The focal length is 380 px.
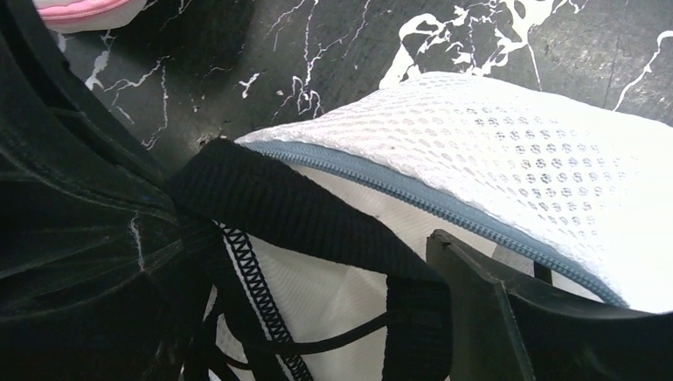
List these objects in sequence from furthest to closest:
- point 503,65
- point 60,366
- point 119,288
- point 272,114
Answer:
1. point 272,114
2. point 503,65
3. point 119,288
4. point 60,366

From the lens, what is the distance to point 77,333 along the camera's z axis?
0.068 m

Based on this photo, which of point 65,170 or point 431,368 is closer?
point 65,170

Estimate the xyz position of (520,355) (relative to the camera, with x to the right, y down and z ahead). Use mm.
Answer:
(37, 33, 74)

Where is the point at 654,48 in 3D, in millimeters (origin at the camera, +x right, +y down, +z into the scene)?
(148, -66, 174)

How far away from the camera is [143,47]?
230 millimetres

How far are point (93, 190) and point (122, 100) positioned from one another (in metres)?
0.165

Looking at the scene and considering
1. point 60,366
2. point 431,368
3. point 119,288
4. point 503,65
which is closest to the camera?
point 60,366

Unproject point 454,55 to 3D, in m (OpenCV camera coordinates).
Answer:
(0.061, -0.069, 0.193)

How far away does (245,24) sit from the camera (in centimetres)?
21.7

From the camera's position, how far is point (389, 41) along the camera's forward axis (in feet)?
0.654

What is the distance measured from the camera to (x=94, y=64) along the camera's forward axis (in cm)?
23.8

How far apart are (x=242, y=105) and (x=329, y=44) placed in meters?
0.060

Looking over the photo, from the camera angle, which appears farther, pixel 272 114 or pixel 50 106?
pixel 272 114

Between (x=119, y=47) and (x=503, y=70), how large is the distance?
22.5cm

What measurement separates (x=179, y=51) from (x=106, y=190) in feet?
0.504

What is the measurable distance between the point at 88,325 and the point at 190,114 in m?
0.173

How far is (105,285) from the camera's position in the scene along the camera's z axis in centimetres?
8.7

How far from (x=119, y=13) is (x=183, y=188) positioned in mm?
136

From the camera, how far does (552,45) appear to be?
7.20 inches

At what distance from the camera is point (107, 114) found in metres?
0.119

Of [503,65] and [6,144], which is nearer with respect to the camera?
[6,144]

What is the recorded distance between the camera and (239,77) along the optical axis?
21.7 centimetres
